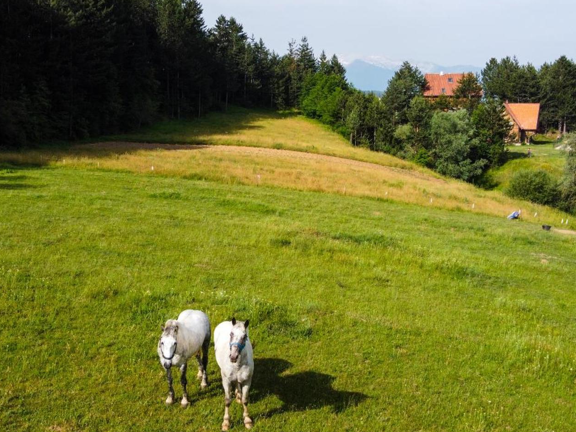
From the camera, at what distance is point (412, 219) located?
33.6m

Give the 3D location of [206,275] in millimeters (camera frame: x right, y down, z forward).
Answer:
(-2883, 2109, 16221)

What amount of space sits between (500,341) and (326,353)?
588 cm

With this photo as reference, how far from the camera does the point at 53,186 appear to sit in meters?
29.1

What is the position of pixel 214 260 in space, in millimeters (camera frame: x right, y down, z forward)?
(-2928, 1753, 18103)

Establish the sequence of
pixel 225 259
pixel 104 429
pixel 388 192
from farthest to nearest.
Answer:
pixel 388 192
pixel 225 259
pixel 104 429

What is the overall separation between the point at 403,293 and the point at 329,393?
8218 millimetres

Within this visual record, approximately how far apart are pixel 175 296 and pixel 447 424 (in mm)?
8037

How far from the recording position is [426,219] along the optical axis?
34.0m

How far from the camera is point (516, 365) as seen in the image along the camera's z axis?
12636 mm

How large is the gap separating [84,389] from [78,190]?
21.9 meters

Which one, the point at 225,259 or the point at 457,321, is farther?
the point at 225,259

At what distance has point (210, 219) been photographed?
82.0ft

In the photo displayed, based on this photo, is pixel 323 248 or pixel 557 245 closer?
pixel 323 248

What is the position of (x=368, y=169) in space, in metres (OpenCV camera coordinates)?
(10.74, -6.21, 60.24)

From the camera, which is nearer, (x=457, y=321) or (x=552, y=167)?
(x=457, y=321)

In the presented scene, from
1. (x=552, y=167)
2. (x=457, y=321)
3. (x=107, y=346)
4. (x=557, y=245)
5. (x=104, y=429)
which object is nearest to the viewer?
(x=104, y=429)

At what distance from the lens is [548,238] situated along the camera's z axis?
32.3m

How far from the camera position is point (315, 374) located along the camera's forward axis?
35.5ft

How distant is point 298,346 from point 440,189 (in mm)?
43248

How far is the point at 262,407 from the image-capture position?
9.53m

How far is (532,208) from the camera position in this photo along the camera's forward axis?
49.9m

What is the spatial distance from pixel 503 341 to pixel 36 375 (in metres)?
12.6
